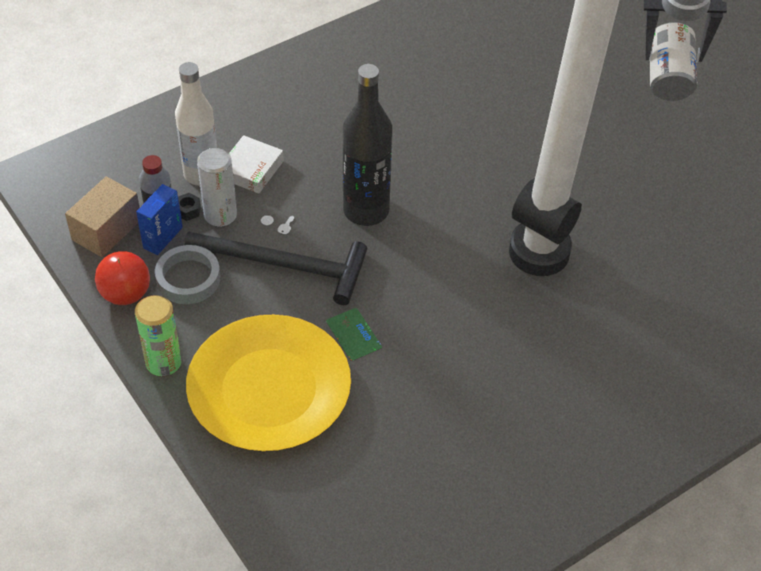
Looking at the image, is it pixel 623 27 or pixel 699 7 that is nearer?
pixel 699 7

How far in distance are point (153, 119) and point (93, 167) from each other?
146mm

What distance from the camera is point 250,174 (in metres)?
2.190

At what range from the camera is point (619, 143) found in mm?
2286

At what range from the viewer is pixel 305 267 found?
2.080 m

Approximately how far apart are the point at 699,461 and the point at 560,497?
21.2 cm

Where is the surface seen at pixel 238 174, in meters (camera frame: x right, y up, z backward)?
(-0.234, 0.183, -2.189)

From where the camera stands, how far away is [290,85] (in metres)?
2.361

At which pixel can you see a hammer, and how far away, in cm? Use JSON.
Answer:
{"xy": [292, 261], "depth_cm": 208.1}

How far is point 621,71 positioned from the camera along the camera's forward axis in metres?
2.400

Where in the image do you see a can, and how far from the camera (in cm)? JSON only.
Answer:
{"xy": [158, 335], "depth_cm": 188.6}

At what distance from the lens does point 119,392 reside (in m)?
2.674

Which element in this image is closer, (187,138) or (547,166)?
(547,166)

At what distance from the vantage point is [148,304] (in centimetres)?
188.3

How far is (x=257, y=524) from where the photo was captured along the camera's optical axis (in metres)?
1.820

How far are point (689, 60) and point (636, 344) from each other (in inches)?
18.92

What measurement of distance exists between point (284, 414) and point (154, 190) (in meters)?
0.432

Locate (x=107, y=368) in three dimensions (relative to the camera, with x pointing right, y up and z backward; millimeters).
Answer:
(-555, -168, -2710)

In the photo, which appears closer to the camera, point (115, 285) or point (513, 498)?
point (513, 498)
